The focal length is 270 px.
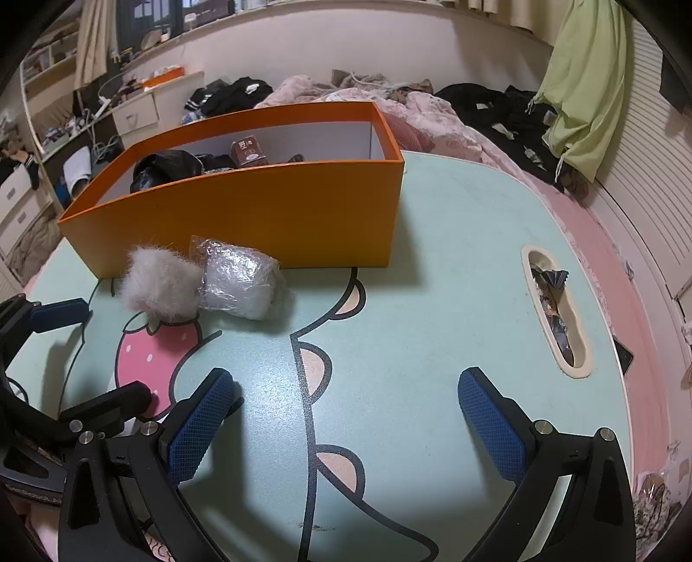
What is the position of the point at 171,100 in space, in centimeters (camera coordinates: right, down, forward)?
(-86.4, -97.0, 85.0)

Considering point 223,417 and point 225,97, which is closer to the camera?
point 223,417

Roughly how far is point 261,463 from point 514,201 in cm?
28.5

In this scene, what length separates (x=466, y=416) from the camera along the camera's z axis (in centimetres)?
10.7

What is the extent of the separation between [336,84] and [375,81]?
0.561 ft

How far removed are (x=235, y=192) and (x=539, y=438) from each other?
0.153 m

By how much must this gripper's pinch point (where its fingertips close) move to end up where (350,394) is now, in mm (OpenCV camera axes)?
(1, 8, -14)

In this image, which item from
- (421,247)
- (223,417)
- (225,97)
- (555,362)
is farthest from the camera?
(225,97)

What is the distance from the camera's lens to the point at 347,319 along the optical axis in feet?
0.456

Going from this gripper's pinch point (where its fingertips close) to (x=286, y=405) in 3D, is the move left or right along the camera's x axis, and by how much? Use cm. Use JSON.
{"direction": "left", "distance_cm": 2.8}

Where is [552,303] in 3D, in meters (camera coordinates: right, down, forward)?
(0.148, 0.006, 0.149)

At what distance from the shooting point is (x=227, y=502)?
8.1 centimetres

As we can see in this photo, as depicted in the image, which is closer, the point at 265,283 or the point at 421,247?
the point at 265,283

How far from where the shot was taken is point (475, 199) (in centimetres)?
20.8

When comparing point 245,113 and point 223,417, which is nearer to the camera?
point 223,417

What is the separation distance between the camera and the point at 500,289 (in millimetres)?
151

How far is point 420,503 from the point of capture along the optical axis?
0.274 feet

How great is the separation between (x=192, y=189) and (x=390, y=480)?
160 millimetres

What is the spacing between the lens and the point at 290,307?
143 millimetres

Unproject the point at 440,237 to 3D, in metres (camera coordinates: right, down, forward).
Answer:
(0.067, -0.040, 0.177)

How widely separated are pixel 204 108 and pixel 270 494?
1.479 meters

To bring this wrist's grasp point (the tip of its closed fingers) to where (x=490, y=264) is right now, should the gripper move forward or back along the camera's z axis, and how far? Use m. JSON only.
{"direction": "forward", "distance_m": 0.034}

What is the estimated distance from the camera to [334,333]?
0.440ft

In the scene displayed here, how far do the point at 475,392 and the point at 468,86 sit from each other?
1.284 m

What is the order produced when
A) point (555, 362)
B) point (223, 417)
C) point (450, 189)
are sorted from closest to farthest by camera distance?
point (223, 417)
point (555, 362)
point (450, 189)

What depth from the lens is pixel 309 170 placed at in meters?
0.106

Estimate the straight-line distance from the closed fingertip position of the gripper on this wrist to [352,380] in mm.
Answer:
11
